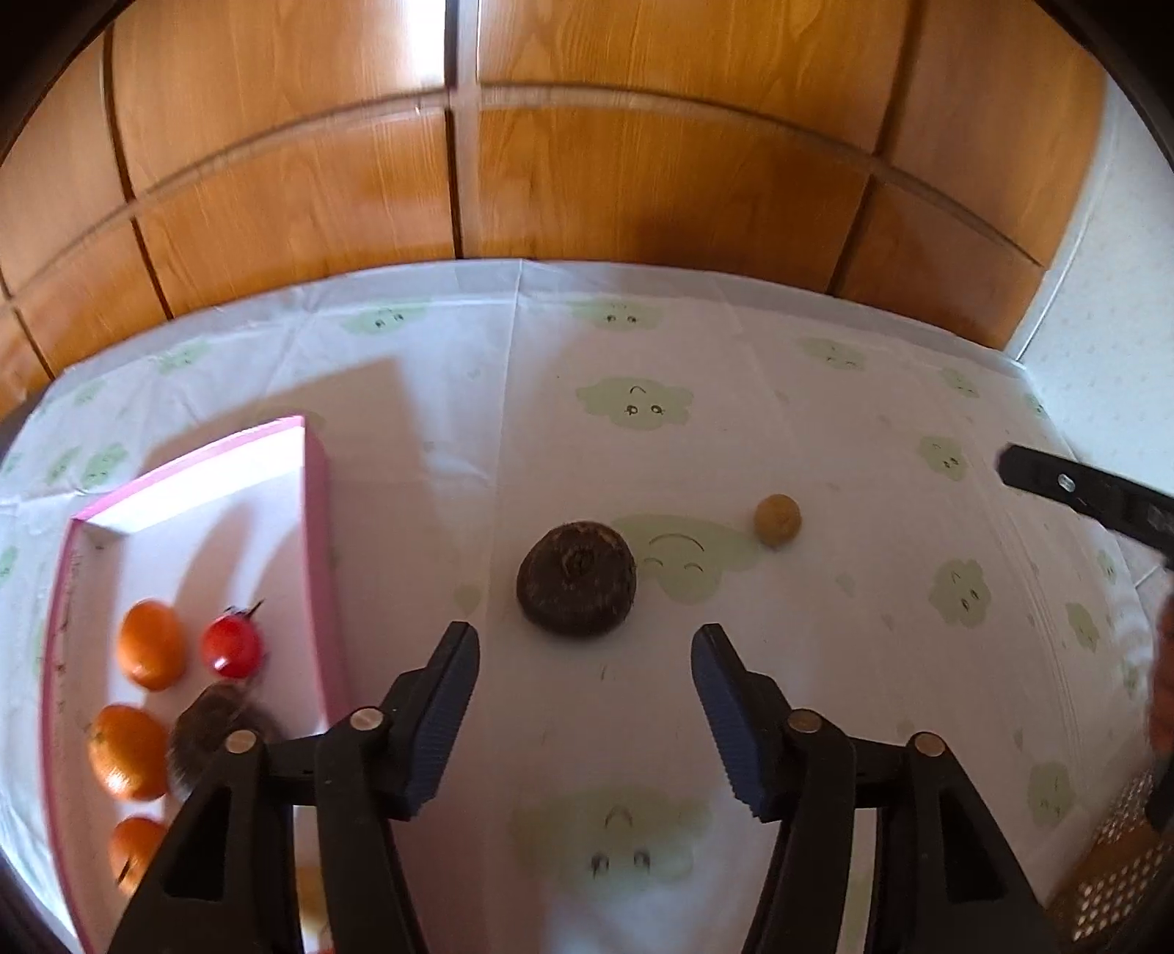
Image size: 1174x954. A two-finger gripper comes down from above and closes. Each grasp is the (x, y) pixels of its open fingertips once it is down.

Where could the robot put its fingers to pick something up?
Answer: [[492, 575], [658, 603]]

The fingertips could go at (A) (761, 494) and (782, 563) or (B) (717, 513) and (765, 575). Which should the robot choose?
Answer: A

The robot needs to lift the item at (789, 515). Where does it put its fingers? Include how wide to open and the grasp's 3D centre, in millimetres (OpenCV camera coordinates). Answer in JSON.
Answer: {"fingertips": [[736, 499], [809, 556]], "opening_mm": 44, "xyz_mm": [88, 8, 197]}

